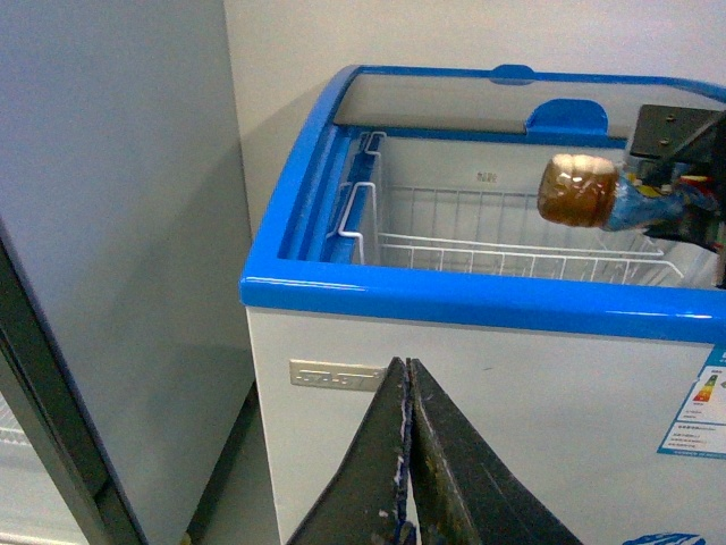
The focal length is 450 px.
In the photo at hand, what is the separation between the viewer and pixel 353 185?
20.47 inches

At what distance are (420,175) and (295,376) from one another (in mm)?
547

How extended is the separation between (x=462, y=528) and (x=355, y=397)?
0.290 meters

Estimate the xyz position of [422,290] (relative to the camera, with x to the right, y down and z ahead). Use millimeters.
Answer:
(38, 7, 288)

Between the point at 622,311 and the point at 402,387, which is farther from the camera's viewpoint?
the point at 622,311

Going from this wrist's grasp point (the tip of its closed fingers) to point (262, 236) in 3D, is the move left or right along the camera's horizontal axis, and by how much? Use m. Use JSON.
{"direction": "left", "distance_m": 0.081}

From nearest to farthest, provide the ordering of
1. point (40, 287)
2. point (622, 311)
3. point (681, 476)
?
point (622, 311)
point (681, 476)
point (40, 287)

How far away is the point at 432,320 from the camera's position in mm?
295

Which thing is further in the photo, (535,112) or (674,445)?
(535,112)

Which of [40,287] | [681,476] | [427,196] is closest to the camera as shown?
[681,476]

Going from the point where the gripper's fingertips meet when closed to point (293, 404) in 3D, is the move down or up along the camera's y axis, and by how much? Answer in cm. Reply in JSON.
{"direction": "down", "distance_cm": 7.7}

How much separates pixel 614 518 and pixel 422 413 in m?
0.424

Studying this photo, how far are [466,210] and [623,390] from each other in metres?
0.550

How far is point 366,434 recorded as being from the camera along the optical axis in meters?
0.074

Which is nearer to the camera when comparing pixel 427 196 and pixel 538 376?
pixel 538 376

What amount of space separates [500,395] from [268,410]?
7.12 inches

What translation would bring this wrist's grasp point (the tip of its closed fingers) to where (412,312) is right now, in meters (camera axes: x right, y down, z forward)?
(0.023, 0.000, 0.191)

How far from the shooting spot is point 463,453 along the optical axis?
7.0 cm

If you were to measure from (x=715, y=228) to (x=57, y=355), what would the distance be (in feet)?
1.903

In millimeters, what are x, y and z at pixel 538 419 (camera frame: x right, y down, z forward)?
(132, 106, 339)

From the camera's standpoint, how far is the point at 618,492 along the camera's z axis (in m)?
0.376

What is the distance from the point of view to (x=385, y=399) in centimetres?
8.3

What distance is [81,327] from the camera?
0.508m

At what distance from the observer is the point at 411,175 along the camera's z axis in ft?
2.625

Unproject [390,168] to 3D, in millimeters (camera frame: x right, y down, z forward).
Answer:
(49, -194, 796)

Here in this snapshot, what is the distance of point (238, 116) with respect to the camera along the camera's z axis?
2.845 feet

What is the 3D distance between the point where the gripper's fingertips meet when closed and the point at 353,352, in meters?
0.221
